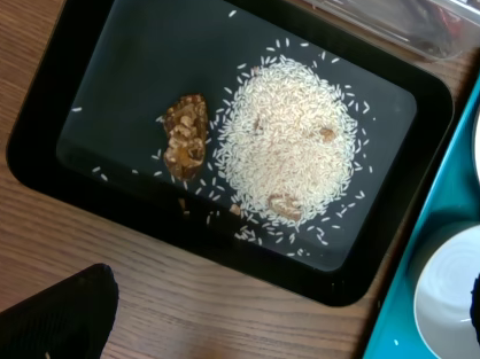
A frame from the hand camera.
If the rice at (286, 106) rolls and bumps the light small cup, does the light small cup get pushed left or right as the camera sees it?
Right

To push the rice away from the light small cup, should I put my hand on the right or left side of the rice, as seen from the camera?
Right

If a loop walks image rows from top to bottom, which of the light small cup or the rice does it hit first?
The rice

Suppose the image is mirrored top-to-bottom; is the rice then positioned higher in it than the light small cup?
No

